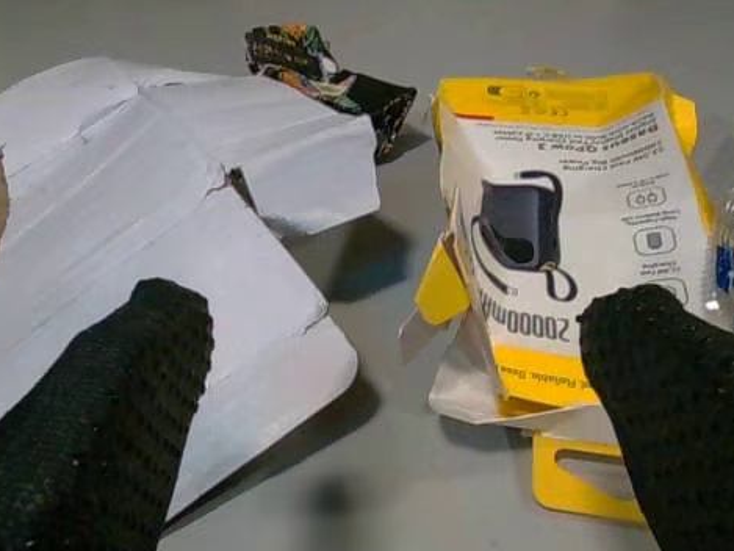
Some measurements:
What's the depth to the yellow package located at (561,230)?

about 22.4 cm

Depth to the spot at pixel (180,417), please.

about 8.8 cm

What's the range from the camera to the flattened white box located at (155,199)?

about 19.9 cm

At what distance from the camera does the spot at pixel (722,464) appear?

about 7.1 cm

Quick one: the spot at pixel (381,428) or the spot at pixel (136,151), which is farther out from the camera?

the spot at pixel (136,151)

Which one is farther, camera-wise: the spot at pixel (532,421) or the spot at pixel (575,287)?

the spot at pixel (575,287)

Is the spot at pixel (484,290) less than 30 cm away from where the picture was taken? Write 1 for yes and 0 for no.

1

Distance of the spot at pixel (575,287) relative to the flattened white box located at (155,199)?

about 13.5 cm

